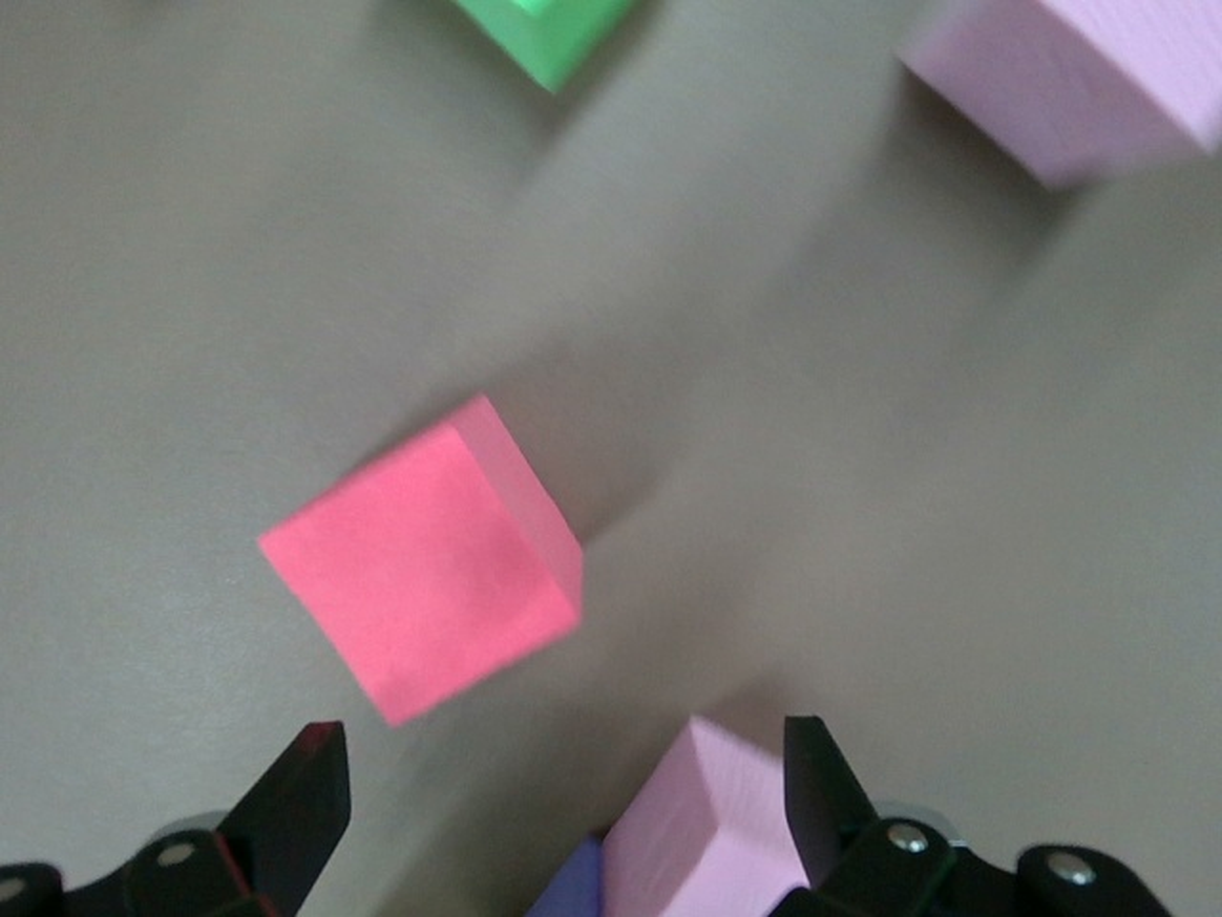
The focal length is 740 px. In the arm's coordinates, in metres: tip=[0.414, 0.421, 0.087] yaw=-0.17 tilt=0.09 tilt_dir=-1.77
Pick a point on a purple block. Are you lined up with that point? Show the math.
Purple block: at (1089, 86)
Going straight down, the gripper lands at: (581, 585)
Offset right in the image ~ 0.125 m
Offset up in the image ~ 0.143 m
Image right, in the arm's axes = (cos(yaw), sin(yaw)) = (cos(-0.17), sin(-0.17)) = (0.986, -0.169)
Image up, in the arm's axes = (-sin(yaw), cos(yaw)) = (0.169, 0.986)
Move = offset right * image right + offset up * image up = 0.125 * (0.986, -0.169) + 0.143 * (0.169, 0.986) = (0.147, 0.120) m
Goal = tip + move = (0.414, 0.421) + (0.147, 0.120) = (0.561, 0.541) m
Length of the move = sqrt(0.147**2 + 0.120**2) = 0.190 m
Lined up (within 0.02 m)? 0.190 >= 0.02, so no
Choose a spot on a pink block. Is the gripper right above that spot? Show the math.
Pink block: at (434, 564)
Going straight down, the gripper lands at: (581, 585)
Offset right in the image ~ -0.035 m
Offset up in the image ~ 0.028 m
Image right, in the arm's axes = (cos(yaw), sin(yaw)) = (cos(-0.17), sin(-0.17)) = (0.986, -0.169)
Image up, in the arm's axes = (-sin(yaw), cos(yaw)) = (0.169, 0.986)
Move = offset right * image right + offset up * image up = -0.035 * (0.986, -0.169) + 0.028 * (0.169, 0.986) = (-0.030, 0.034) m
Goal = tip + move = (0.414, 0.421) + (-0.030, 0.034) = (0.384, 0.455) m
Length of the move = sqrt((-0.030)**2 + 0.034**2) = 0.045 m
Lined up (within 0.02 m)? 0.045 >= 0.02, so no
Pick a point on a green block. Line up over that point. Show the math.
Green block: at (548, 37)
Going straight down, the gripper lands at: (581, 585)
Offset right in the image ~ -0.005 m
Offset up in the image ~ 0.159 m
Image right, in the arm's axes = (cos(yaw), sin(yaw)) = (cos(-0.17), sin(-0.17)) = (0.986, -0.169)
Image up, in the arm's axes = (-sin(yaw), cos(yaw)) = (0.169, 0.986)
Move = offset right * image right + offset up * image up = -0.005 * (0.986, -0.169) + 0.159 * (0.169, 0.986) = (0.022, 0.158) m
Goal = tip + move = (0.414, 0.421) + (0.022, 0.158) = (0.436, 0.579) m
Length of the move = sqrt(0.022**2 + 0.158**2) = 0.160 m
Lined up before moving (within 0.02 m)? 0.160 >= 0.02, so no
